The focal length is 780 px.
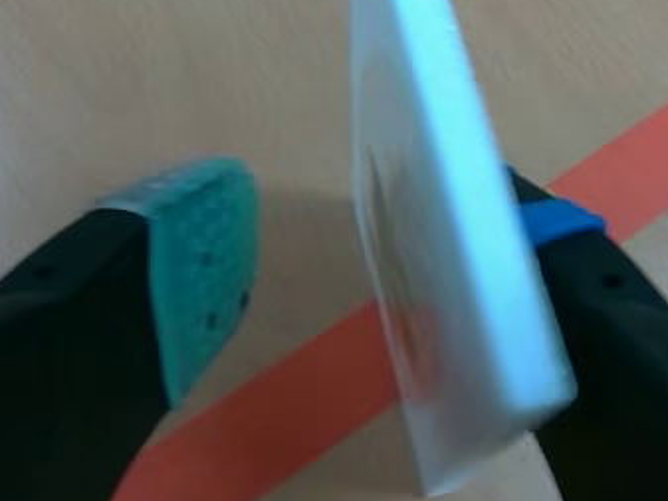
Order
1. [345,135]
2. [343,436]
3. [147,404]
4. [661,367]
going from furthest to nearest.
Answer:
1. [345,135]
2. [343,436]
3. [147,404]
4. [661,367]

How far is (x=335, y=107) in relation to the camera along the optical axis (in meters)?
0.188

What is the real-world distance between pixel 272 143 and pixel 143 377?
85 millimetres

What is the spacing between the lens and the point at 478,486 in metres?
0.159

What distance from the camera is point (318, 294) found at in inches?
6.85

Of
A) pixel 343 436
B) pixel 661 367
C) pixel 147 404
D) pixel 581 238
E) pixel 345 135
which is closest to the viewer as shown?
pixel 661 367

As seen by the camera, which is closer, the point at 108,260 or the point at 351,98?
the point at 108,260

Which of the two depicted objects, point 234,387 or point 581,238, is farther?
point 234,387

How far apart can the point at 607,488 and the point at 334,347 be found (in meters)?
0.089

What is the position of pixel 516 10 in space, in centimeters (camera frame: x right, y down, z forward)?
(4.7, -6.2, 19.3)

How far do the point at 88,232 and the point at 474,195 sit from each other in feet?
0.178

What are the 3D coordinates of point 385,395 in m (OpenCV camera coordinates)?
(0.011, 0.030, 0.166)

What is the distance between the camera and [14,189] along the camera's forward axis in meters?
0.191

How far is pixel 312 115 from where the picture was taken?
18.8cm

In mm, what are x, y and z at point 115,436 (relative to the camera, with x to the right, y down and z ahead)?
(-29, 25, 111)

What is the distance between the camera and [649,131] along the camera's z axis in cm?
17.9

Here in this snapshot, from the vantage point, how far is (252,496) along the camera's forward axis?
6.38 inches

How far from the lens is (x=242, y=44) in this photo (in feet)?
0.644

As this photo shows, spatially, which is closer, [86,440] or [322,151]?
[86,440]

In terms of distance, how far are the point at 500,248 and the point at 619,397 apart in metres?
0.021

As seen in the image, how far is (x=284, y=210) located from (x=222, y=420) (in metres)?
0.047

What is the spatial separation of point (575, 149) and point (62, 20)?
135 millimetres

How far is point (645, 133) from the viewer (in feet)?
0.587
